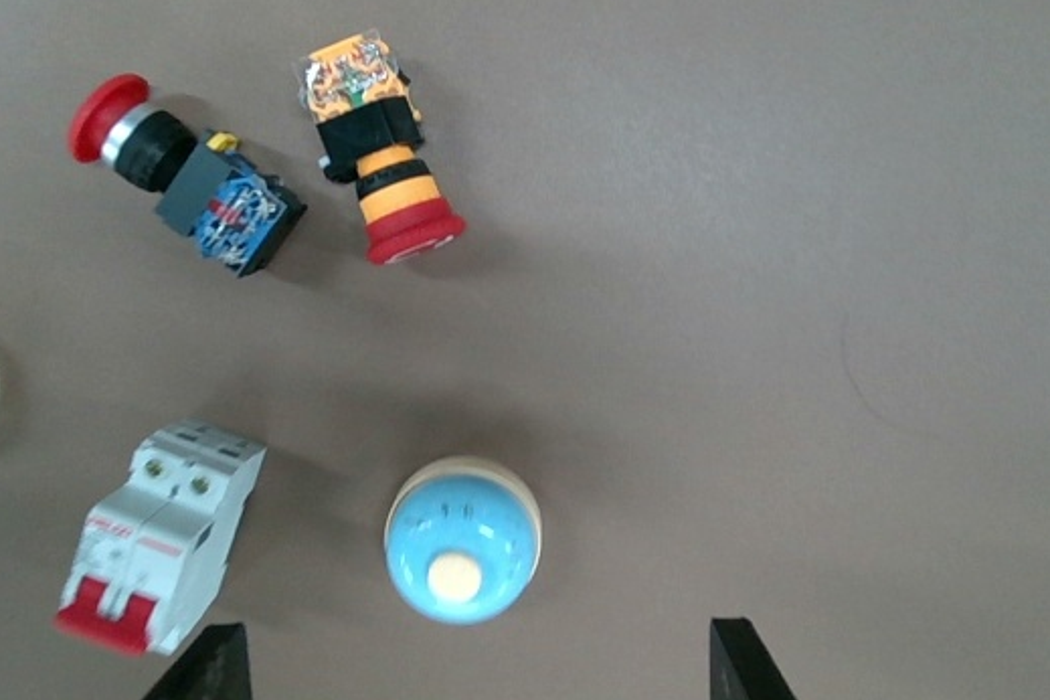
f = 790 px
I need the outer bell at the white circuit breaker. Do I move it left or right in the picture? Left
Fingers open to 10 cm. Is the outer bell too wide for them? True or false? False
